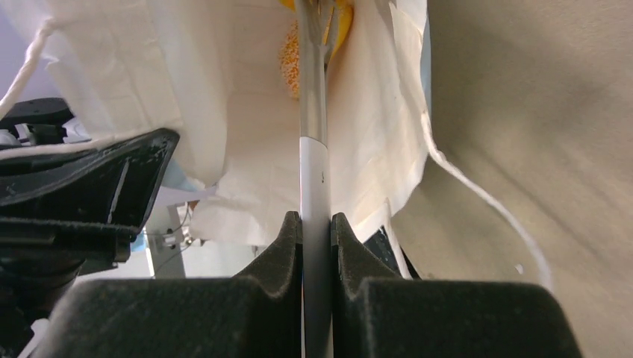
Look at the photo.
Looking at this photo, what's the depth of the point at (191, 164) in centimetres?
approximately 23.2 cm
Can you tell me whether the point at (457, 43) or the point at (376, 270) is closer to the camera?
the point at (376, 270)
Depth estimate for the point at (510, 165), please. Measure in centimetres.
approximately 18.9 cm
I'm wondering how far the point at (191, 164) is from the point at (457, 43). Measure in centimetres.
approximately 20.0 cm
